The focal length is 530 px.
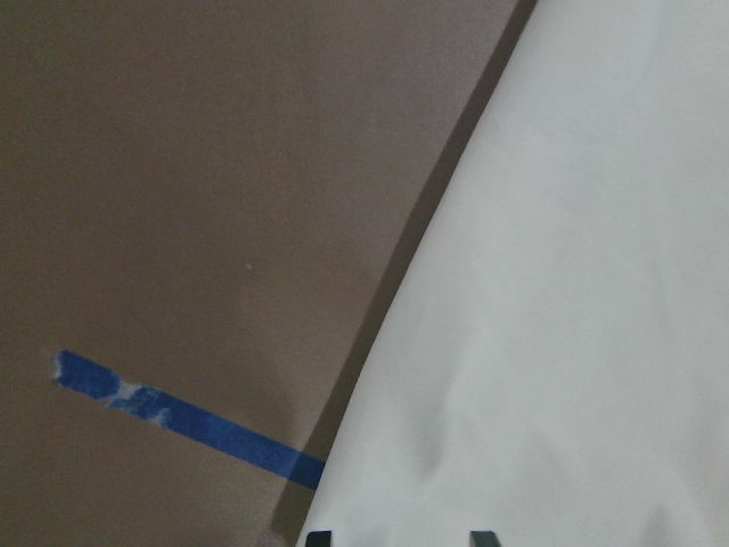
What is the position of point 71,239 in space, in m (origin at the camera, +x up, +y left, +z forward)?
(0.011, 0.087, 0.156)

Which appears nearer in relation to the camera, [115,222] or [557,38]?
[115,222]

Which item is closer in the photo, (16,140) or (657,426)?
(16,140)

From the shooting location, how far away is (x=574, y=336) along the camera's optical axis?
20.2 centimetres

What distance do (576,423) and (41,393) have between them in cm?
18.5

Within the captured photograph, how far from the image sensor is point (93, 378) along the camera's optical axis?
16.0 centimetres

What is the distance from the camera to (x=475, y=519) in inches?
7.54

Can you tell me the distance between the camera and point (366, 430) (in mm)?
180

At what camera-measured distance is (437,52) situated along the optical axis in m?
0.183

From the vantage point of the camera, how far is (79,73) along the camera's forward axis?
0.504 feet

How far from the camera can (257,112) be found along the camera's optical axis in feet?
0.552

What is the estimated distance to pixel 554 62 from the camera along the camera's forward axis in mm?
191

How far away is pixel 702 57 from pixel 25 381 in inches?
10.60

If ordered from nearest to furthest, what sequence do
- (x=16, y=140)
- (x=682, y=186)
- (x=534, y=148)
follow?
(x=16, y=140), (x=534, y=148), (x=682, y=186)

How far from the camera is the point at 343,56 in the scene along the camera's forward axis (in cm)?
17.5

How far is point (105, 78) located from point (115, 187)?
32 mm

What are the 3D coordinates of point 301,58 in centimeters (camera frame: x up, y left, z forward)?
(7.0, 2.1, 17.1)

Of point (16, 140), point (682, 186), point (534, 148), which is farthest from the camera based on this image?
point (682, 186)

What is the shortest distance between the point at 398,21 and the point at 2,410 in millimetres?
173

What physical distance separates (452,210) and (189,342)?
98 mm

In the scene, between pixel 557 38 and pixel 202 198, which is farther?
pixel 557 38

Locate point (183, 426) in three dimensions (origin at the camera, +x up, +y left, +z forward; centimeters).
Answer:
(-4.8, 5.8, 16.9)

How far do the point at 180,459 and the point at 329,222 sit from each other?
9.0 centimetres
